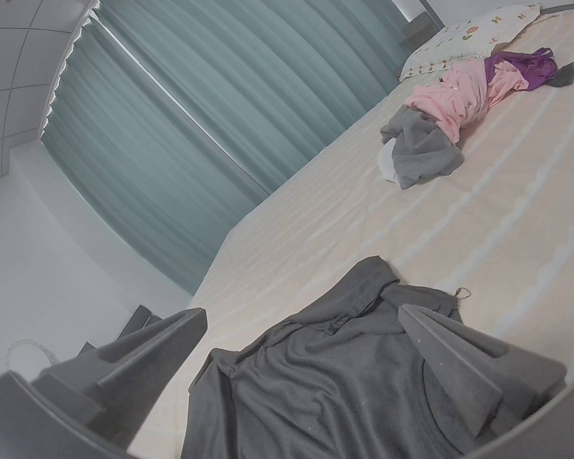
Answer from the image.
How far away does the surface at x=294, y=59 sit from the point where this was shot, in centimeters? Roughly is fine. 115 cm
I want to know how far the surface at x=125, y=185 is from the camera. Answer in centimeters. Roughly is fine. 173 cm
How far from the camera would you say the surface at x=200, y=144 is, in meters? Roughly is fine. 1.50 m
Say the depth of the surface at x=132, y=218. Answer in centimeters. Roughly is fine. 192 cm
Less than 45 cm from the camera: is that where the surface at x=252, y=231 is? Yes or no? No
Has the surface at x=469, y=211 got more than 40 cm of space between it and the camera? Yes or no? No
